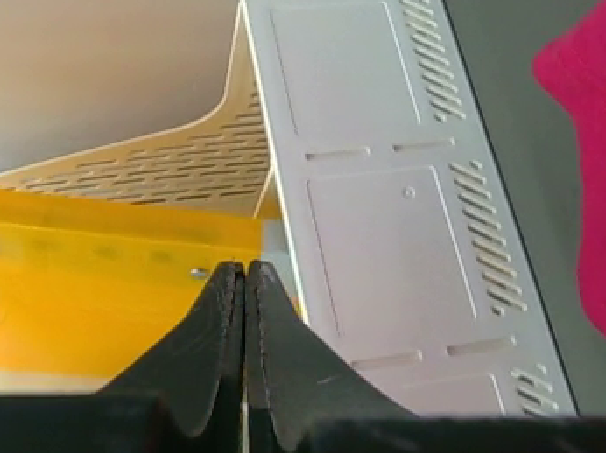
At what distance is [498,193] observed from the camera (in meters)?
0.276

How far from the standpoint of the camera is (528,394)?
0.820ft

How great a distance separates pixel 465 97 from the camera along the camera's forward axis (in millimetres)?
289

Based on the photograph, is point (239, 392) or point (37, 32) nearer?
point (239, 392)

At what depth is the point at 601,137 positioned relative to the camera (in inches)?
8.32

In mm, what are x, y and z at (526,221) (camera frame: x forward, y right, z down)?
(268, 84, -2)

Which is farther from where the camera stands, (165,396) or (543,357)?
(543,357)

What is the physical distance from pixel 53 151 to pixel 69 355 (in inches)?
5.48

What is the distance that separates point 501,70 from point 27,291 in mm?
225

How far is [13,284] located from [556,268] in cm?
22.3

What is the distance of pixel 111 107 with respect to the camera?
41.4cm

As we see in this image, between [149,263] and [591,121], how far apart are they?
16.6 centimetres

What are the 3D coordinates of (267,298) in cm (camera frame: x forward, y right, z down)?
(11.7, -0.6, 1.2)

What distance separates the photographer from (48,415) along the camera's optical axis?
0.034 meters

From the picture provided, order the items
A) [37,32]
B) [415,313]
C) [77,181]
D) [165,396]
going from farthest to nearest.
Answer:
1. [77,181]
2. [37,32]
3. [415,313]
4. [165,396]

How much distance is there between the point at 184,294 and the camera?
29.3 centimetres

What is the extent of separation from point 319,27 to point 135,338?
0.632 feet

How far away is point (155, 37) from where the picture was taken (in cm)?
35.9

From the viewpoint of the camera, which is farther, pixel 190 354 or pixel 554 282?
pixel 554 282

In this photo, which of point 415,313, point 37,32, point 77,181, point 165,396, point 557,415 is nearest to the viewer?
point 557,415

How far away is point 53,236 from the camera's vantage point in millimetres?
255

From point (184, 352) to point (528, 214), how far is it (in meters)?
0.201

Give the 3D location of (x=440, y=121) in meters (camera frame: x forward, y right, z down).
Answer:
(0.283, 0.055, -0.043)
